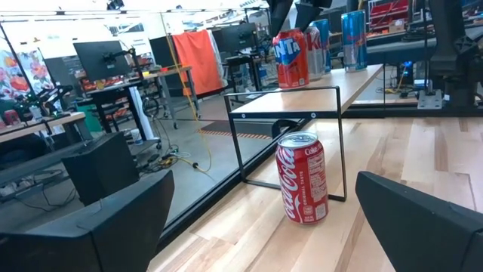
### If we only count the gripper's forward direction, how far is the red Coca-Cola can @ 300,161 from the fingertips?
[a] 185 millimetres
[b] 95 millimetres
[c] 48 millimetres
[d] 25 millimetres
a

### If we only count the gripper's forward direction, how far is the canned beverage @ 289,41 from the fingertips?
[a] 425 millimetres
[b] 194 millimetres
a

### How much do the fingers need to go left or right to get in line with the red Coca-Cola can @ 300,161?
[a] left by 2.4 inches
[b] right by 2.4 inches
b

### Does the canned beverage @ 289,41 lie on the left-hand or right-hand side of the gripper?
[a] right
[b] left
a

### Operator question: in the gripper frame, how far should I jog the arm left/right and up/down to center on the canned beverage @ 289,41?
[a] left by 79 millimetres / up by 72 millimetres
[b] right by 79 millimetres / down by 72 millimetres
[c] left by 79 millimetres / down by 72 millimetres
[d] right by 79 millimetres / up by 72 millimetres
d

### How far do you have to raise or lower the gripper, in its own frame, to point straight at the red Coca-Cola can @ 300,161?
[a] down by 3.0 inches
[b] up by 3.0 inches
a

